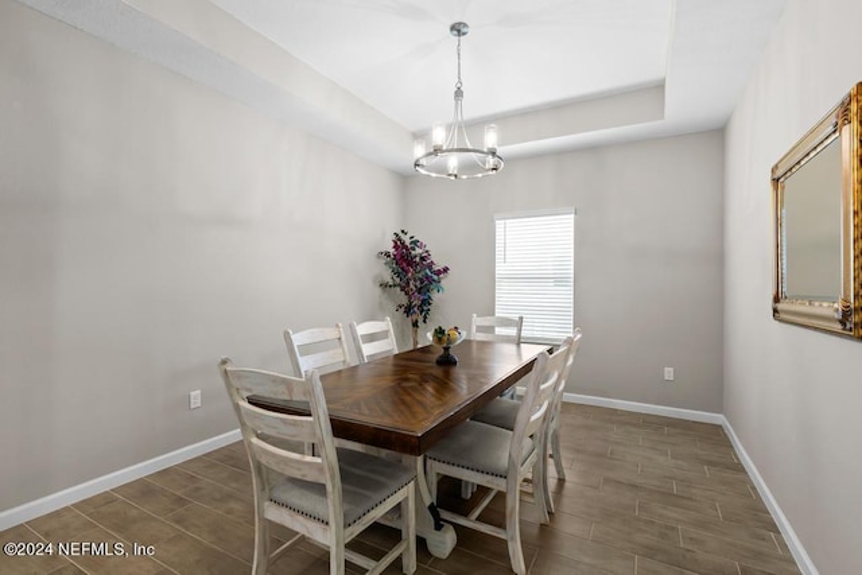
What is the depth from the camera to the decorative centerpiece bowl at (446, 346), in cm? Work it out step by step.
Opposite edges: (442, 326), (442, 365)
True size across the line of sight ~ 23.4 cm
Apparent size = 365 - 326 = 39 px
Focal length ~ 410 px
Distance from the camera = focal length * true size / apparent size = 410 * 23.4 / 39 = 246.0 cm
